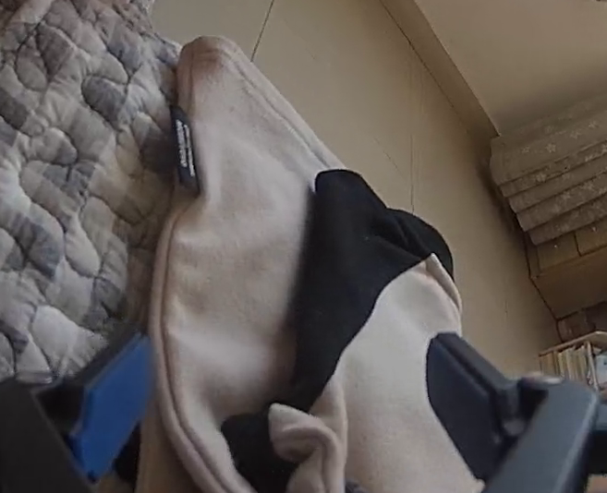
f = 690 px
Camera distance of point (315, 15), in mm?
1635 mm
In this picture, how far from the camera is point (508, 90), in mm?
2355 mm
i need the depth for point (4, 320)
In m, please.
0.177 m
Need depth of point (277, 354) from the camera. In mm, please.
239 mm
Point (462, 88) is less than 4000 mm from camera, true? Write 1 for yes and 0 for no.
1
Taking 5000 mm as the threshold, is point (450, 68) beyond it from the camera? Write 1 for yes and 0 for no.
0
